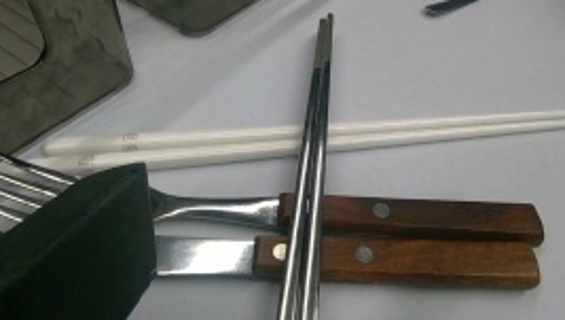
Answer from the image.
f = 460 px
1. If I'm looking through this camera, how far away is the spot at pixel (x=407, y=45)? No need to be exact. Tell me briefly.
24cm.
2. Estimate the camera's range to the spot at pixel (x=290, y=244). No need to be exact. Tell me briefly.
Depth: 15cm.
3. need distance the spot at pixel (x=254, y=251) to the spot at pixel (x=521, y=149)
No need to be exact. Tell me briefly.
About 13cm, straight-line.
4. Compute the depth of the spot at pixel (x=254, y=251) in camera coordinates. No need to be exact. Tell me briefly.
The depth is 16cm.
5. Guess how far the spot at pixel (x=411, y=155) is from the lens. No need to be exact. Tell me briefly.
That's 20cm.
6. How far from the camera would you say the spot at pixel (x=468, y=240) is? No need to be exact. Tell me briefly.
Roughly 16cm.
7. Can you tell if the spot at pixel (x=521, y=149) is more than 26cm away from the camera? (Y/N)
N.
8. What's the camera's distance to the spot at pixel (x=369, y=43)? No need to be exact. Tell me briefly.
Its depth is about 25cm.
